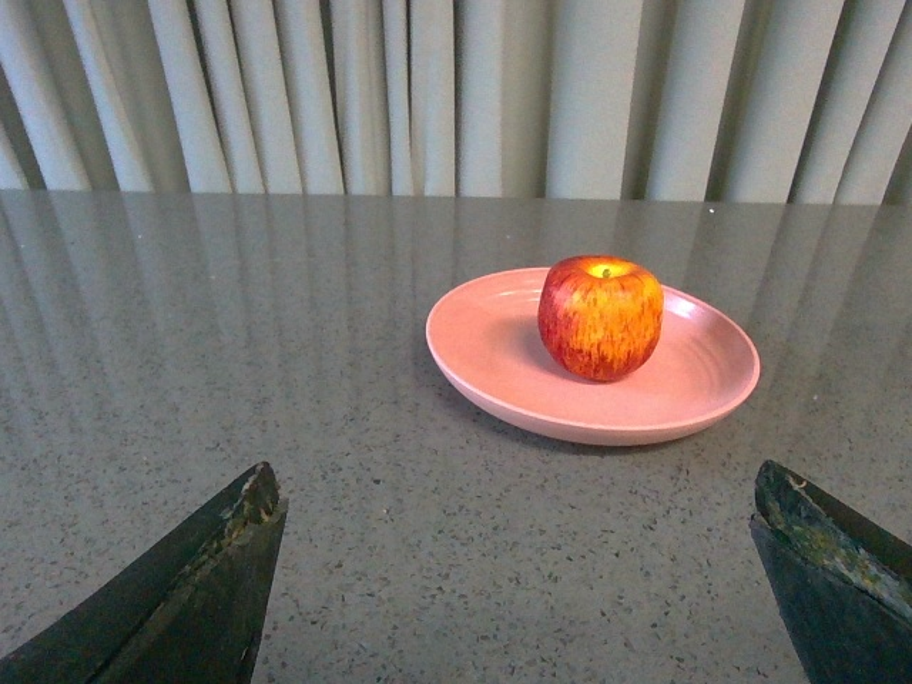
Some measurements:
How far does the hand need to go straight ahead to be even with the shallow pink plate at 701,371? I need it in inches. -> 8.3 in
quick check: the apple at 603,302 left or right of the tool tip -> Right
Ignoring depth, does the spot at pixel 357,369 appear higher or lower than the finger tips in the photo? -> Higher
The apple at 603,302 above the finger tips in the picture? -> Yes
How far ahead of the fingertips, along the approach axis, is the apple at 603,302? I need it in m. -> 0.197 m
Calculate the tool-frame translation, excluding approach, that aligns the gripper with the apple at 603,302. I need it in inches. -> Right by 2.8 in and down by 2.4 in
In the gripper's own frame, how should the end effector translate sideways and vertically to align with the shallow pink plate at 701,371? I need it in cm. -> Right by 13.9 cm and down by 11.2 cm
